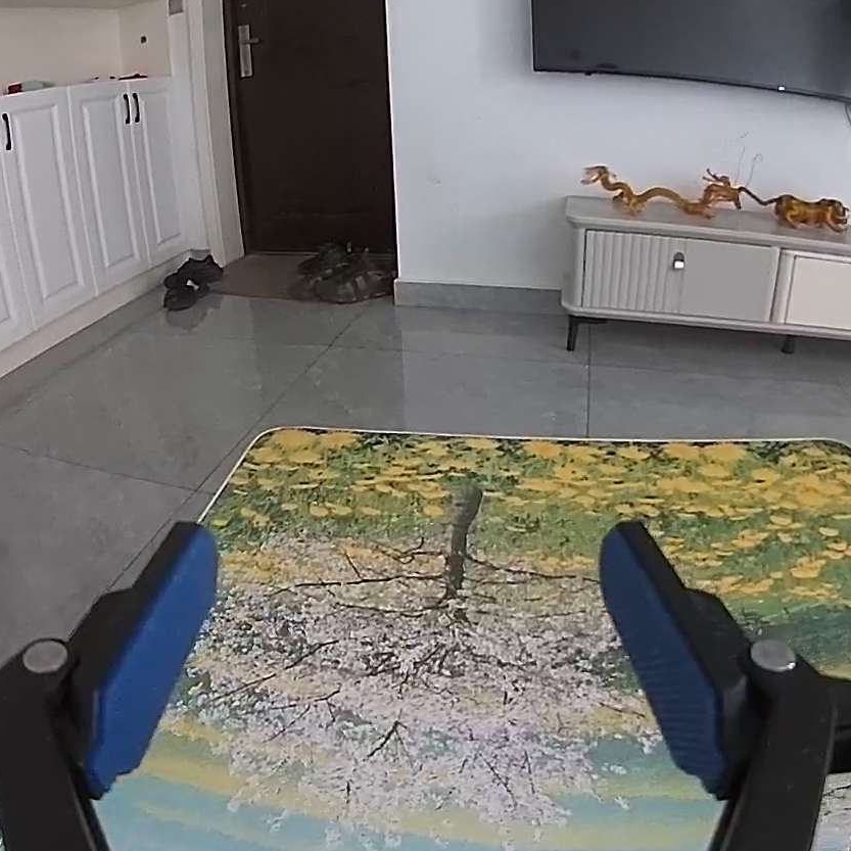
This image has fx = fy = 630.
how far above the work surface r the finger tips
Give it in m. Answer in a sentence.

The drop is 0.224 m.

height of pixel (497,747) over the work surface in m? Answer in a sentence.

Its height is 0.000 m.

